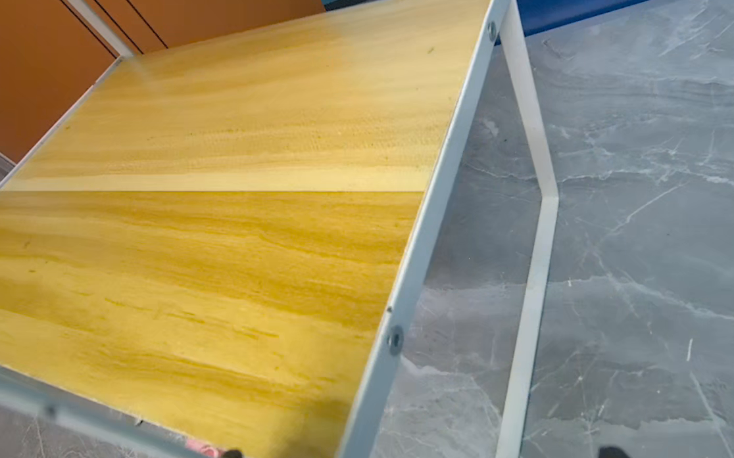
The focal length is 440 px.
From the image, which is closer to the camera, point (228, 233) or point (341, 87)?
point (228, 233)

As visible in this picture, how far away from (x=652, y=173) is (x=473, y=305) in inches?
5.84

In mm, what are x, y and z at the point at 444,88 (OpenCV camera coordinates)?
(30, -50, 165)

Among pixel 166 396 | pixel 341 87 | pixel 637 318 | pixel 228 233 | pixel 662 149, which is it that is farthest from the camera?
pixel 662 149

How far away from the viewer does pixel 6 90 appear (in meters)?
0.65

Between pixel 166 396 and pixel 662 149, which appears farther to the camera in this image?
pixel 662 149

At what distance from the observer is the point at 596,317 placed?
24.6cm

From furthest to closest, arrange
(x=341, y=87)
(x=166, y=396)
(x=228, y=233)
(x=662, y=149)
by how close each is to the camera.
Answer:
(x=662, y=149)
(x=341, y=87)
(x=228, y=233)
(x=166, y=396)

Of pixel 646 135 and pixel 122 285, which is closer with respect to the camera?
pixel 122 285

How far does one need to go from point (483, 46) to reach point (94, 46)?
554 millimetres

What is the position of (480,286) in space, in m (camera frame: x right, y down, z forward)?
(0.078, 0.036, 0.293)

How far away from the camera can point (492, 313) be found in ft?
0.92

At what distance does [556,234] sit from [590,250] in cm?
2.5

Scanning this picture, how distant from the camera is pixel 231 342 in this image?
139mm

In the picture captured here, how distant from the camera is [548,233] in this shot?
289 mm

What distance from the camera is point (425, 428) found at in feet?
0.85

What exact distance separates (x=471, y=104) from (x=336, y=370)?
0.333 ft

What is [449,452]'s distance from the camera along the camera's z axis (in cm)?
24.6

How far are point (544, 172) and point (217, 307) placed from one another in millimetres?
218

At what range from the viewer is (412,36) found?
0.20 m

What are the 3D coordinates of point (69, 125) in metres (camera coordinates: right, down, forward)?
(-0.188, -0.062, 0.311)

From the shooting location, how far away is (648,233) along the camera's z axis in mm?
258
